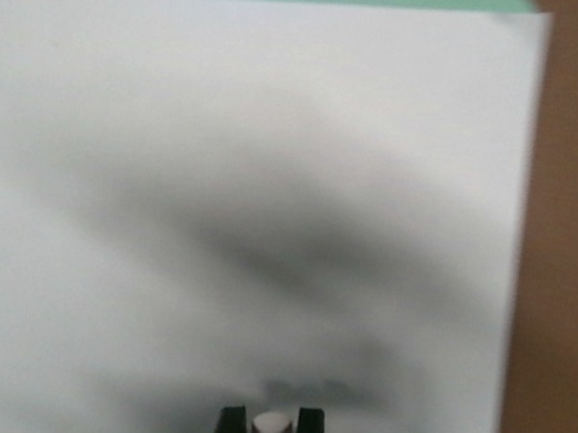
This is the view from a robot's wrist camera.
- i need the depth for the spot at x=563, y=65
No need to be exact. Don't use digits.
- nineteen centimetres
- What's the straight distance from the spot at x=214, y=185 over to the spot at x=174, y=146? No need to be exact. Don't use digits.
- two centimetres
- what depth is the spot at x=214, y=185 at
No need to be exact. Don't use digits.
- twenty centimetres
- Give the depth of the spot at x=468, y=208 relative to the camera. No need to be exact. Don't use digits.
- nineteen centimetres
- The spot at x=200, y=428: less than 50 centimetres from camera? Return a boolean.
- true
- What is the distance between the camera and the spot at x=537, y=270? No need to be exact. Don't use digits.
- nineteen centimetres
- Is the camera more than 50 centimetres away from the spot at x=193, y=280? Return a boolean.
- false
